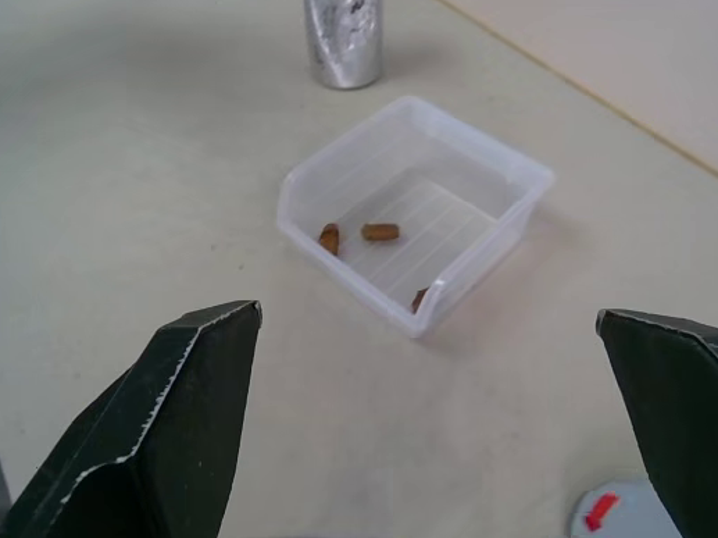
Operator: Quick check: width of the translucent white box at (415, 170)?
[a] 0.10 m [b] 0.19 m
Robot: a
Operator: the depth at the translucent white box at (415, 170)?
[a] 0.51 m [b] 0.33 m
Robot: b
